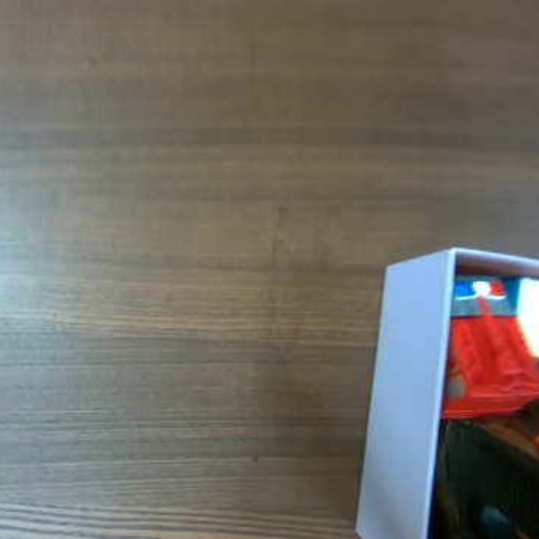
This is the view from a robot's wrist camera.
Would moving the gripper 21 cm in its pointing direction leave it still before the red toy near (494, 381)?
no

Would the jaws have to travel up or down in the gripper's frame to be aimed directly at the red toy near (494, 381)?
down

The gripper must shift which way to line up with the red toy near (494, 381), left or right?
right

